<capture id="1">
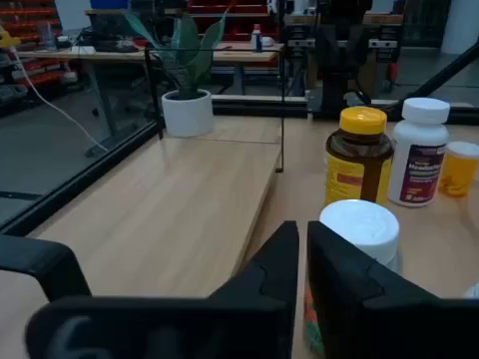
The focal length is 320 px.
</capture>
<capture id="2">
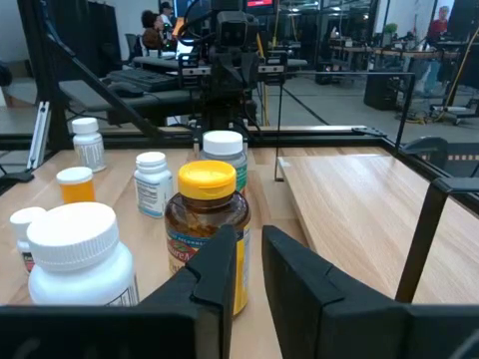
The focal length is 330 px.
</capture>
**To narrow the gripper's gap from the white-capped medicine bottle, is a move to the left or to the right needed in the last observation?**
left

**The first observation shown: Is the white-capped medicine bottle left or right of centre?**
right

